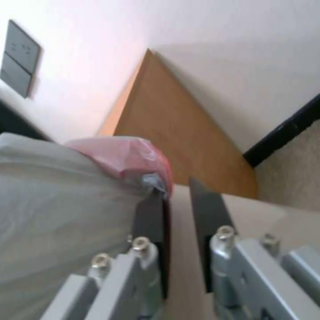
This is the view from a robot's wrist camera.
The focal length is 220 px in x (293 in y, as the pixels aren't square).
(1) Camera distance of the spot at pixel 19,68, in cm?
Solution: 66.8
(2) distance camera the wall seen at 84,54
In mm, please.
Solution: 607
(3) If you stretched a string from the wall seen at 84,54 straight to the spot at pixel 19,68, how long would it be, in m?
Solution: 0.230
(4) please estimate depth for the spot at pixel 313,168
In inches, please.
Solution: 20.6
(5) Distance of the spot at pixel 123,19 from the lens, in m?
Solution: 0.536
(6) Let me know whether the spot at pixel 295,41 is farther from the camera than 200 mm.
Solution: Yes
